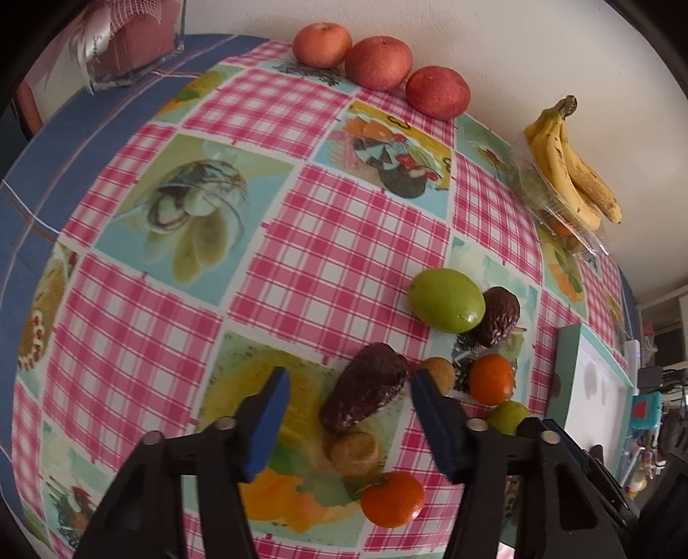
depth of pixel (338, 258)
The depth is 0.163 m.
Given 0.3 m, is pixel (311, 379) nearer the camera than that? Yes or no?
Yes
